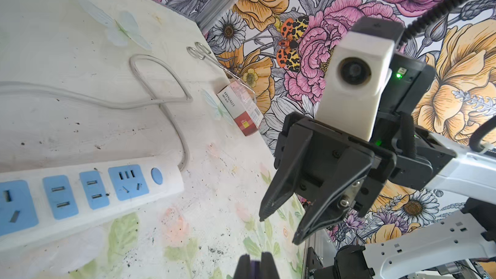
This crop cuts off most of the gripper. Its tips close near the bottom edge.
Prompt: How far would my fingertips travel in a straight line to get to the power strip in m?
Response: About 0.173 meters straight-line.

